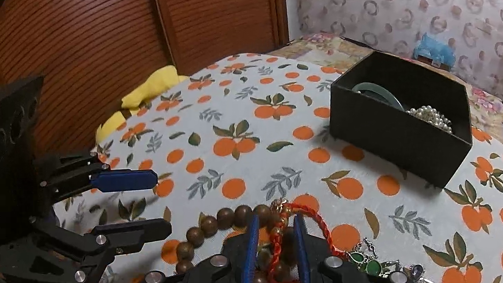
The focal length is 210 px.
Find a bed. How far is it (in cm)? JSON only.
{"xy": [242, 128], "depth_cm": 23.0}
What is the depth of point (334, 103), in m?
0.177
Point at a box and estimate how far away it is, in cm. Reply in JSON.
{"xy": [398, 139], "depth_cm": 15.5}
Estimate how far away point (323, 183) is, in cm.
17.1
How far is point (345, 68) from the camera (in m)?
0.955
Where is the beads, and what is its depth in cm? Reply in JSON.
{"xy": [221, 215], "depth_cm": 15.0}
